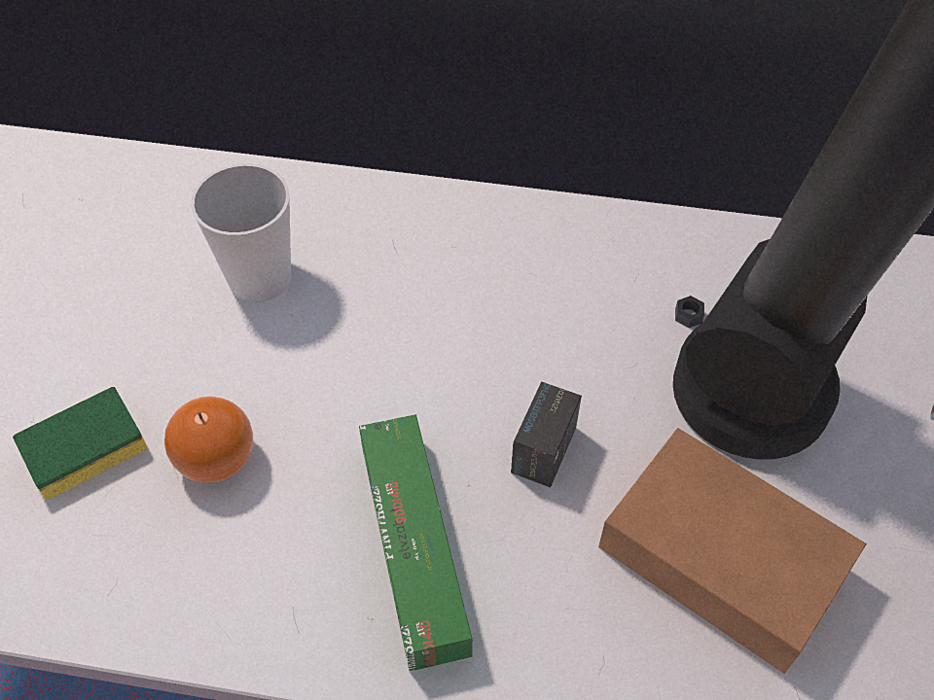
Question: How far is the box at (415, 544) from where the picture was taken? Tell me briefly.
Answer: 32.8 in or so.

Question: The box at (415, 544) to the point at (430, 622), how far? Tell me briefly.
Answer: 2.6 in or so.

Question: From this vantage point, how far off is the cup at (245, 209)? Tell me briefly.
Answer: Estimated at 39.9 in.

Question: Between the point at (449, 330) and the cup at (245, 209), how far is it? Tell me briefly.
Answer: I get 9.0 in.

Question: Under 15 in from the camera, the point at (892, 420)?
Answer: no

